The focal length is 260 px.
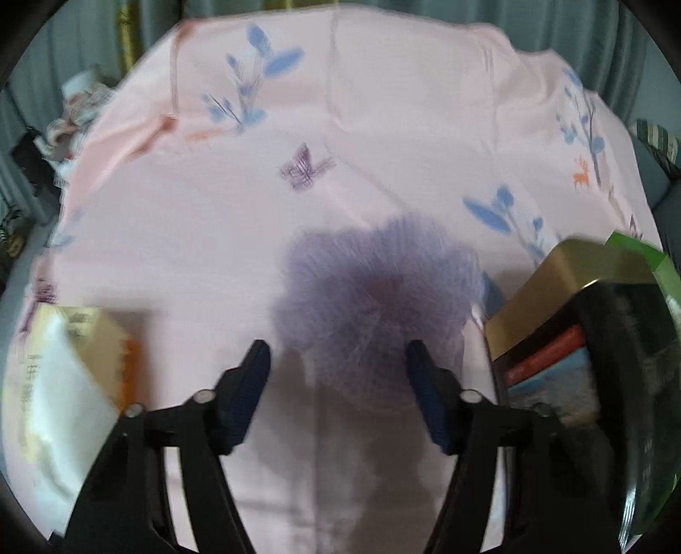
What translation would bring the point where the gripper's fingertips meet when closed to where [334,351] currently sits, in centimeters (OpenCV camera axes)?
(-0.5, 0.3, 1.2)

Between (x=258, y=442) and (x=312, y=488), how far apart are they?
38mm

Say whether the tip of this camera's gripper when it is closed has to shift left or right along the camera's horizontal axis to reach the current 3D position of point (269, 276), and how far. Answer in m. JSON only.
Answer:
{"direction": "left", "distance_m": 0.052}

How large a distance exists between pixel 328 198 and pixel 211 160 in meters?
0.17

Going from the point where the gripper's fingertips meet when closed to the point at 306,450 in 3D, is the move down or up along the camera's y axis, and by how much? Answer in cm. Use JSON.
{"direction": "down", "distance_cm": 5.4}

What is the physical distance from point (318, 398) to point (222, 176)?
23.7 cm

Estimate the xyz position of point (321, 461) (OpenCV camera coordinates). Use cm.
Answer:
(-1.1, 9.5, 11.3)

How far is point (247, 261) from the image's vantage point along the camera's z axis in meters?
0.18

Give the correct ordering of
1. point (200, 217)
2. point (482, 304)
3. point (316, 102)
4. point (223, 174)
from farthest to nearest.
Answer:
1. point (316, 102)
2. point (223, 174)
3. point (200, 217)
4. point (482, 304)

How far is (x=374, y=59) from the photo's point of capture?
10.43 inches

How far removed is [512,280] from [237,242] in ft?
0.74

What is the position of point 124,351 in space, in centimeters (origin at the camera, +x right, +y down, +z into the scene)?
(-13.6, 4.5, 11.5)

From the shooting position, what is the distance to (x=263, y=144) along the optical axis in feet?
0.92

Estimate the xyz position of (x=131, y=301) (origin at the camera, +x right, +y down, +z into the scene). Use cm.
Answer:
(-16.7, 1.8, 15.7)

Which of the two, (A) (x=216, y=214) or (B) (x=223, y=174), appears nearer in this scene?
(A) (x=216, y=214)

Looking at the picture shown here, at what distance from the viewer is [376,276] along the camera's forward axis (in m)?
0.17

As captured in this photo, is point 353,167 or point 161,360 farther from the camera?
point 353,167

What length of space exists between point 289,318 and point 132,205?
0.808ft

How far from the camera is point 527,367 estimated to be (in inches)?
4.12

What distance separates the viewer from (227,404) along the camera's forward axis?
71 millimetres

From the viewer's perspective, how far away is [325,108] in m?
0.30

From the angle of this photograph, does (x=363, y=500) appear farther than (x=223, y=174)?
No

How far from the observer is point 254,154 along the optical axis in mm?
267

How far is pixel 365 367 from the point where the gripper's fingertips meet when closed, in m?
0.02

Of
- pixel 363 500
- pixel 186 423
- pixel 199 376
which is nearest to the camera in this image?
pixel 186 423

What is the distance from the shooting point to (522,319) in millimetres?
116

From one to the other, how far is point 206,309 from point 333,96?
310 mm
